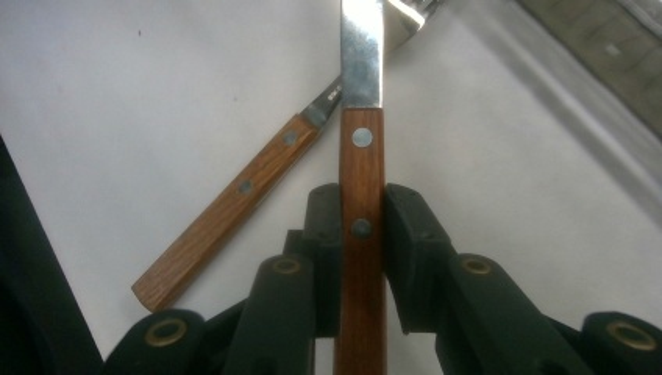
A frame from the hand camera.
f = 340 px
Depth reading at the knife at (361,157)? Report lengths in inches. 3
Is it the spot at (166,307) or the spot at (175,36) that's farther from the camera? spot at (175,36)
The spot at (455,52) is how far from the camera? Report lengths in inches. 6
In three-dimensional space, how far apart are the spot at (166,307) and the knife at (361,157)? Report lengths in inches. 4
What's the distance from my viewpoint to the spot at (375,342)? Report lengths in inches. 3
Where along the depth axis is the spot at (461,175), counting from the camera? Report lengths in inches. 6
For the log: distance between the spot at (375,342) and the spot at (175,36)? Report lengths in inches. 6
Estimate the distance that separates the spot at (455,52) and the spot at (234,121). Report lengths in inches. 4
